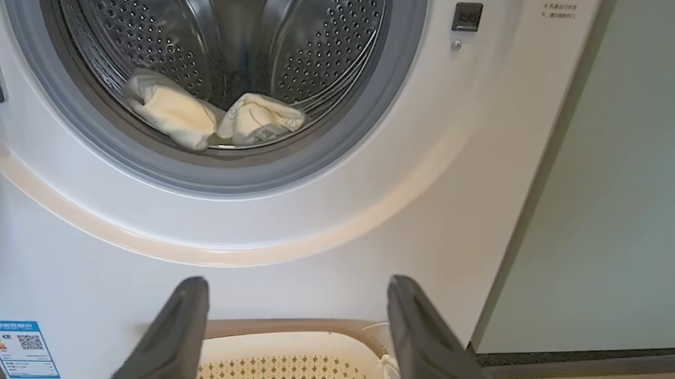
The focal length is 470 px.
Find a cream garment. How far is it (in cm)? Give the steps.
Position in the image: (179, 115)
Edge pixels: (127, 82), (210, 134)
Size in the image = sqrt((210 - 127)^2 + (134 - 82)^2) = 98 px
Real size: about 11.0 cm
Depth = focal length * real size / size in the image = 470 * 11.0 / 98 = 52.8 cm
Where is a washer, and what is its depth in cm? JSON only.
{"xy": [396, 184], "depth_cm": 47.3}
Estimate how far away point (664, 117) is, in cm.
42.8
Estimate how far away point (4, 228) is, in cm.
47.2
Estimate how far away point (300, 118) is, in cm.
52.3
